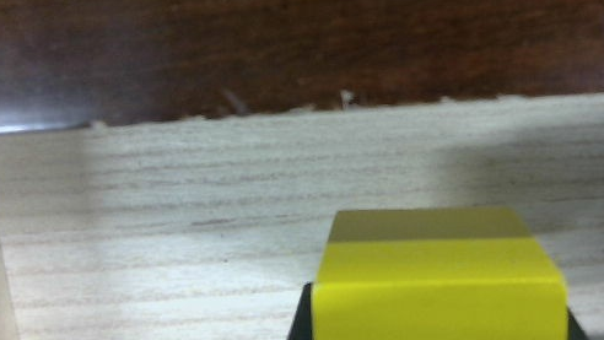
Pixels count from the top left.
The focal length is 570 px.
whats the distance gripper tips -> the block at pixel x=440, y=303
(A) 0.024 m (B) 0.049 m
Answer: B
